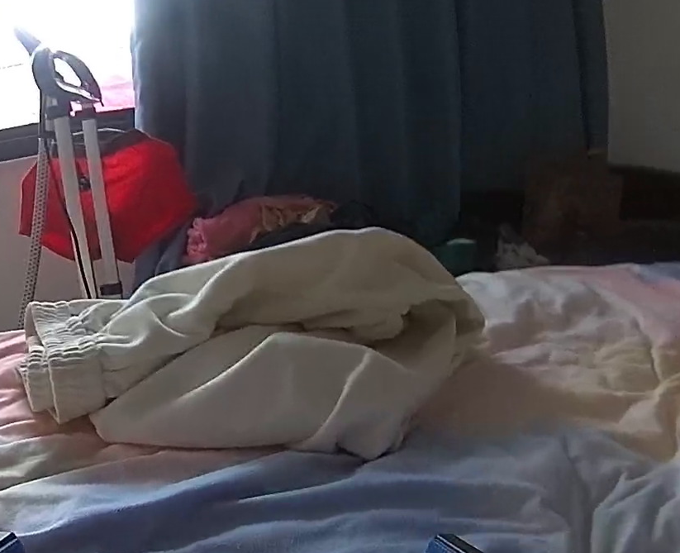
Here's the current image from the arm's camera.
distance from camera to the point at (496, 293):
751 mm.
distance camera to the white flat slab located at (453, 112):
Not found.
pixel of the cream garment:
(273, 353)
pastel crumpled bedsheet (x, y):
(636, 411)
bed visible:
Yes.
